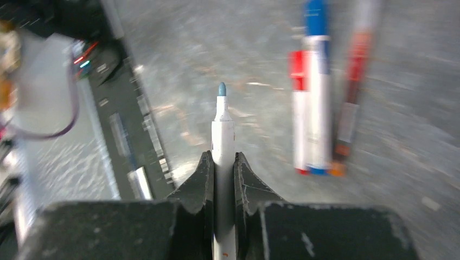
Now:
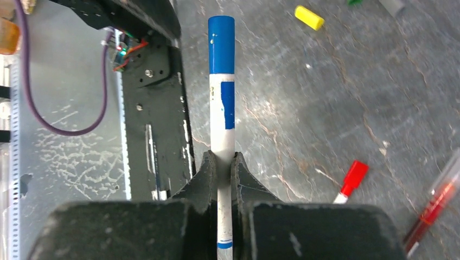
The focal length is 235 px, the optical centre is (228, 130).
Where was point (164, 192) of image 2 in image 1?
[140, 169]
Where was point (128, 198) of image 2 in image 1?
[115, 188]
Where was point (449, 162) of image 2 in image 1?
[357, 16]
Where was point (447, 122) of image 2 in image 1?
out of view
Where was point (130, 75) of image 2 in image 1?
[93, 78]
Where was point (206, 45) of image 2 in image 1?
[142, 23]
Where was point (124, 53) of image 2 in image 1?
[82, 61]
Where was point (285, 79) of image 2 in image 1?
[206, 17]
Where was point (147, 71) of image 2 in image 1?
[102, 66]
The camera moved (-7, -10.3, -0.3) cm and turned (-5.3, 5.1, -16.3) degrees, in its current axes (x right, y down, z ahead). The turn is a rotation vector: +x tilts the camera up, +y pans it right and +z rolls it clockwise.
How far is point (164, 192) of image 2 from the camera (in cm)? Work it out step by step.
Match in image 1: (140, 169)
Lens distortion: small
Without the rotation = (140, 169) rotated by (5.3, -5.1, 16.3) degrees = (111, 118)
Disparity in y = 118 - 192 = -74 px
Pixels from centre = 118 - 130 = -12 px
Depth = (focal length * move down - pixels from centre * move ahead) / disparity = (235 * (-10.3) - (-12) * (-0.3)) / (-74) = (-2420.5 - 3.6) / (-74) = -2424.1 / (-74) = 32.8 cm
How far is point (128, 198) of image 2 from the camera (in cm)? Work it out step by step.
Match in image 1: (115, 188)
Lens distortion: small
Without the rotation = (115, 188) rotated by (5.3, -5.1, 16.3) degrees = (81, 130)
Disparity in y = 130 - 198 = -68 px
Pixels from centre = 130 - 130 = 0 px
Depth = (focal length * move down - pixels from centre * move ahead) / disparity = (235 * (-10.3) - 0 * (-0.3)) / (-68) = (-2420.5 - 0) / (-68) = -2420.5 / (-68) = 35.6 cm
